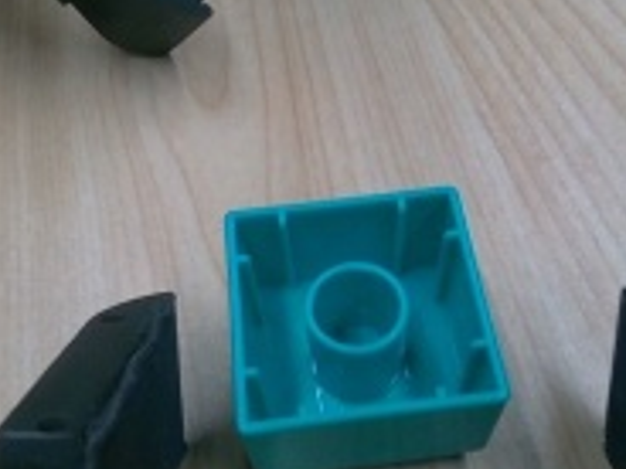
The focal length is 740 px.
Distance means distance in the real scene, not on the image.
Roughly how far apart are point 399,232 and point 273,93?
0.054 m

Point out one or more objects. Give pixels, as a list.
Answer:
- upturned teal block (369, 327)

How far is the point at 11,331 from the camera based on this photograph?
0.387 feet

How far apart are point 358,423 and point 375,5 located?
4.03 inches

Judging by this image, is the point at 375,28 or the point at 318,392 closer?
the point at 318,392

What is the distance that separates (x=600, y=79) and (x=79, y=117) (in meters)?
0.099

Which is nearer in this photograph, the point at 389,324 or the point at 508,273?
the point at 389,324

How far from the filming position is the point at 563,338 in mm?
112

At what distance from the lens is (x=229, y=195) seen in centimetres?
13.2

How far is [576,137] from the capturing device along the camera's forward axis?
134mm

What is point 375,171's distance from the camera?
5.23 inches

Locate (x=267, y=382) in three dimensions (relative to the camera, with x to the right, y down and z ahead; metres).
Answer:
(-0.006, 0.019, 0.096)

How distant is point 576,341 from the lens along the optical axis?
111 mm

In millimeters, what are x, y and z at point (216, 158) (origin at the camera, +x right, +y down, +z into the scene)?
(-17, -14, 137)

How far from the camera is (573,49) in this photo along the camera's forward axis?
147mm

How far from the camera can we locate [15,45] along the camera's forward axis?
0.155m

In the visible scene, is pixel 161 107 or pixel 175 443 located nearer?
pixel 175 443

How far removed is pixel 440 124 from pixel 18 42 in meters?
0.087
